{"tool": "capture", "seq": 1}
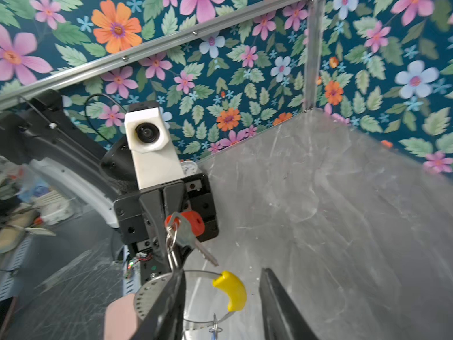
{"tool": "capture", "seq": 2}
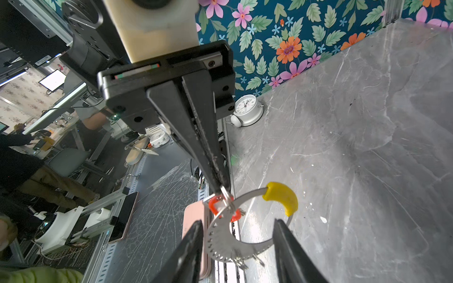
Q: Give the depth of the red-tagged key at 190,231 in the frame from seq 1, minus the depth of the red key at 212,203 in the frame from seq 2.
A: 43 millimeters
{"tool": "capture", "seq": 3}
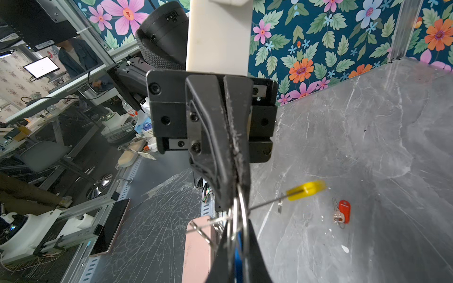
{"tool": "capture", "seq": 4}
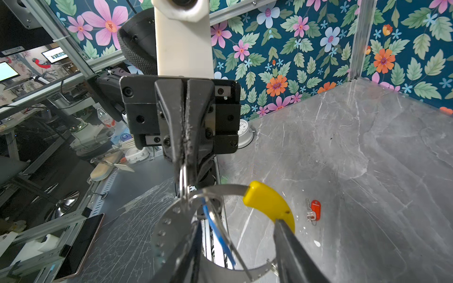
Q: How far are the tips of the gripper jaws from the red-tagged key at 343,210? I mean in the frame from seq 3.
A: About 357 millimeters
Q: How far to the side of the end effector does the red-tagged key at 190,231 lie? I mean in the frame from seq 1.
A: Left by 24 millimeters
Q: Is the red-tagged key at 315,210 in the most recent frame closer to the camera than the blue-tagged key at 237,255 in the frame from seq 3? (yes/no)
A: No
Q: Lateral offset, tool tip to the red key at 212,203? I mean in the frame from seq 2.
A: Left by 16 millimeters
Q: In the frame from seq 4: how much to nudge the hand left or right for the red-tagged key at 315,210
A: Right by 191 millimeters
